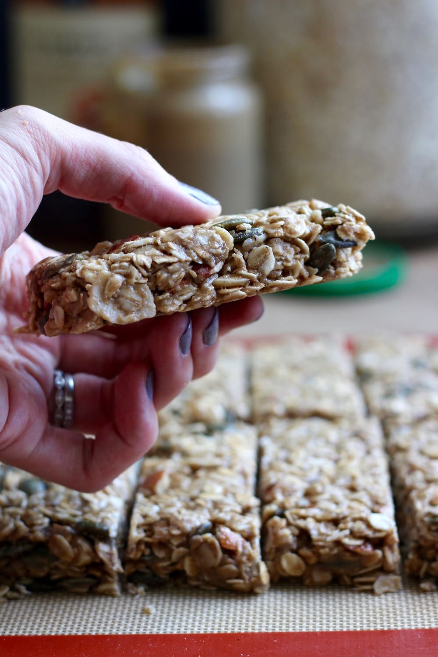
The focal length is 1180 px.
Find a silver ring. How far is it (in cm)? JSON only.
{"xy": [63, 399], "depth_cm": 36.9}
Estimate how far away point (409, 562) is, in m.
0.359
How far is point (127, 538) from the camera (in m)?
0.366
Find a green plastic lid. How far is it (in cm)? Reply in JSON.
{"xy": [369, 277], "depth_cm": 57.0}
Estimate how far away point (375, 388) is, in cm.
41.8
